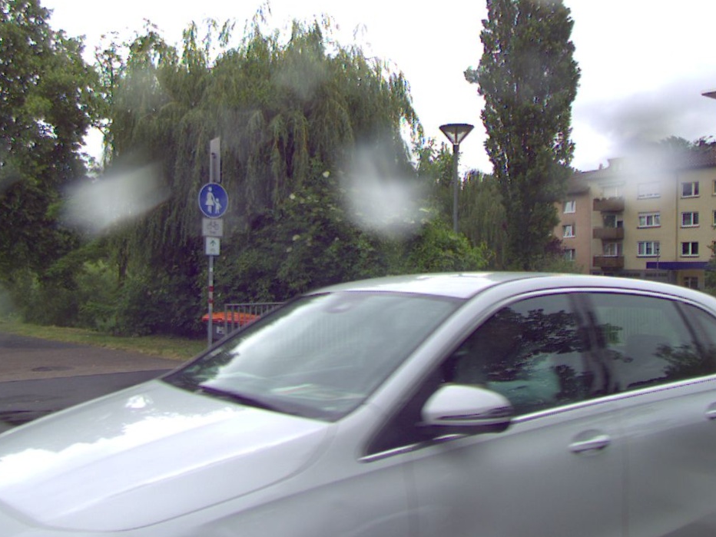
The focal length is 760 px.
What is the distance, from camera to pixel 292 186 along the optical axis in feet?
51.8

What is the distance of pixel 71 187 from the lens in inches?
1193

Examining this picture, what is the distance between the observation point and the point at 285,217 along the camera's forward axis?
1593cm

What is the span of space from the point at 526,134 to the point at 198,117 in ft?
191

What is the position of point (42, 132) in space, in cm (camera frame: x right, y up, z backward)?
(-1189, 494, -2720)

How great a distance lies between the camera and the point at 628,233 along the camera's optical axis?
82294 millimetres

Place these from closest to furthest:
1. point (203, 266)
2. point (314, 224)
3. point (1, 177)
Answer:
point (314, 224)
point (203, 266)
point (1, 177)

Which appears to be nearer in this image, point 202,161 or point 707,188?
point 202,161

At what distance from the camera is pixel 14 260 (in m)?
28.9

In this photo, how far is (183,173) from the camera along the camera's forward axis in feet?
58.4

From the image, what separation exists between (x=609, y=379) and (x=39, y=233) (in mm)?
28016

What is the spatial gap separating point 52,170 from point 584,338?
28.8 meters

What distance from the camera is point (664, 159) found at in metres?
79.2

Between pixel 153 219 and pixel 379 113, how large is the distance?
19.3 ft

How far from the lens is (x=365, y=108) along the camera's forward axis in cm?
1754

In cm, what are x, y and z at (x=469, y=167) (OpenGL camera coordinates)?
(1054, 945, -7574)

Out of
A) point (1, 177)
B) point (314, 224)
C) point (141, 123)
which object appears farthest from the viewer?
point (1, 177)

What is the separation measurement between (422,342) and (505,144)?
227 feet

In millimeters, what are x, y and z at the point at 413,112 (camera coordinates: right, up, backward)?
(1367, 3872, -19901)

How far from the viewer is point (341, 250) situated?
49.4ft

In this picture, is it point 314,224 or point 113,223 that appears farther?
point 113,223

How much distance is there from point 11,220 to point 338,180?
22113 mm

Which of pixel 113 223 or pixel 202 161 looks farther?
pixel 113 223
